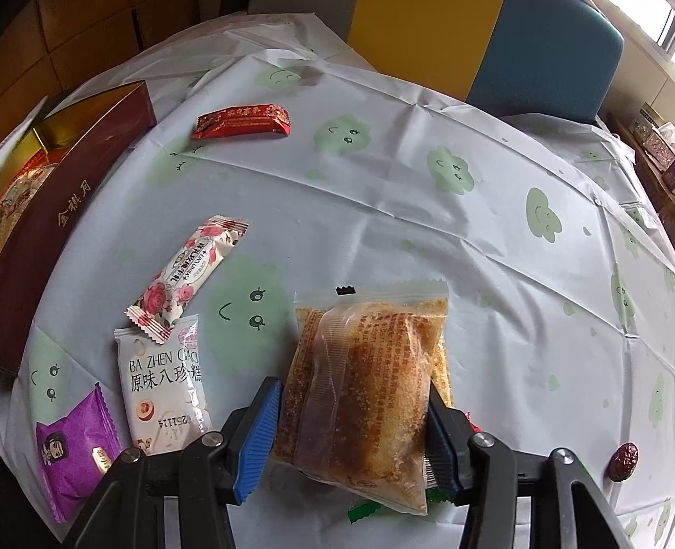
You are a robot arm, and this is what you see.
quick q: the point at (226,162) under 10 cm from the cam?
No.
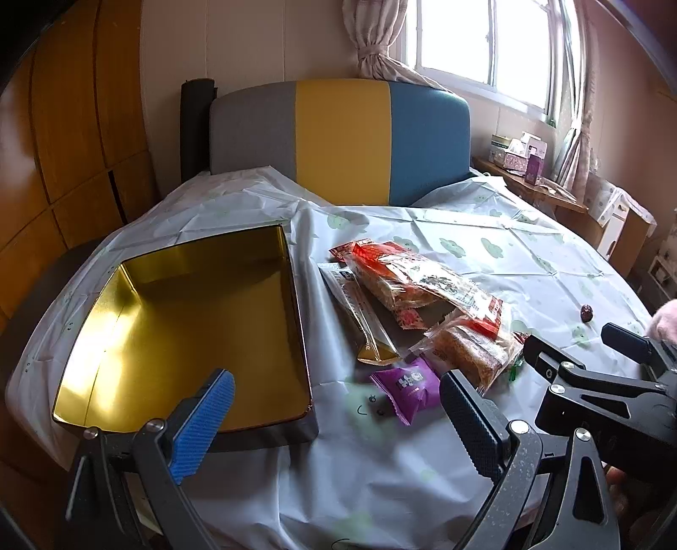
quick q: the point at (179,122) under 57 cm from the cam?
No.
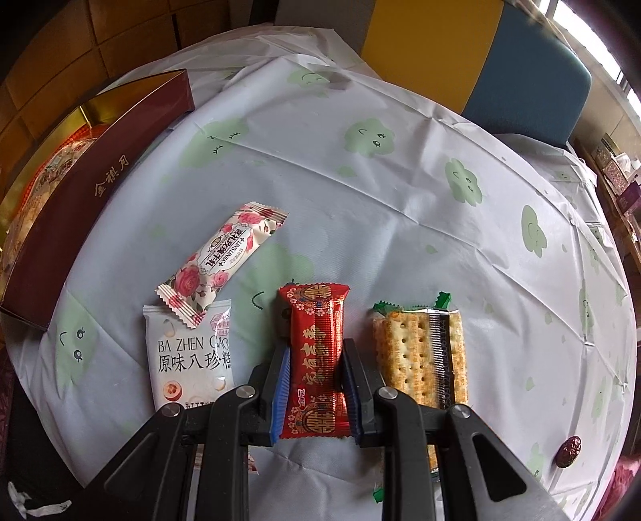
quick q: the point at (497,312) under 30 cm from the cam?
Yes.
